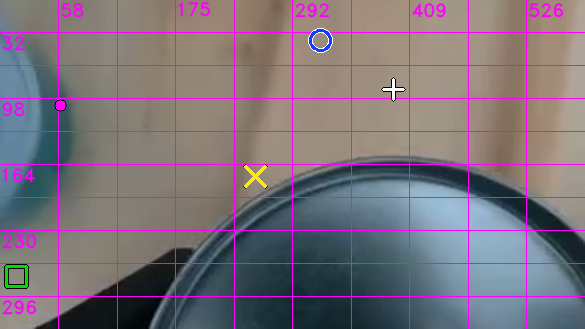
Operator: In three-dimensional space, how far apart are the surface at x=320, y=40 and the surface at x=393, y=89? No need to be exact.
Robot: I'd say 3 cm.
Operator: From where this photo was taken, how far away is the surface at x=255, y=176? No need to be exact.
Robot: I'd estimate 19 cm.
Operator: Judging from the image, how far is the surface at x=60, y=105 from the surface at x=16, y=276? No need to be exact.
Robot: It comes to 5 cm.
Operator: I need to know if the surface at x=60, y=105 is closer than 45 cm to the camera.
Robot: Yes
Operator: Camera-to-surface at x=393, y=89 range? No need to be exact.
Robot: The depth is 19 cm.
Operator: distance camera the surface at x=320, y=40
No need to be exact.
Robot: Maybe 19 cm.
